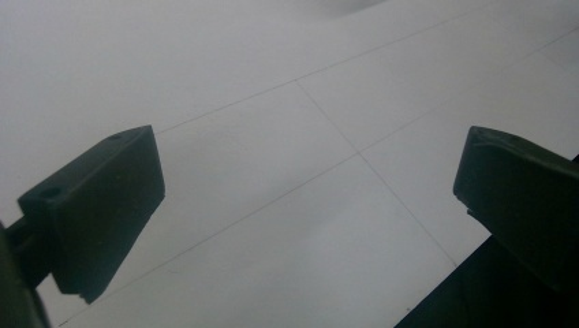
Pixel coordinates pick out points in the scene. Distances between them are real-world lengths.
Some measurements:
The direct distance between point (434, 32) and point (154, 215) works out to 36.0 cm.
The camera is separated from point (232, 34) by 30.0 cm.
A straight line from point (219, 17) to point (310, 67) would be 11.5 cm long.
The real-world distance between point (200, 286) and point (232, 34) is approximately 23.8 cm.
Of point (219, 17) and point (200, 286), the one with the larger depth is point (219, 17).
Between point (154, 215) and point (434, 32), the one lying at greater depth is point (434, 32).
The camera is separated from point (310, 67) by 29.1 cm.
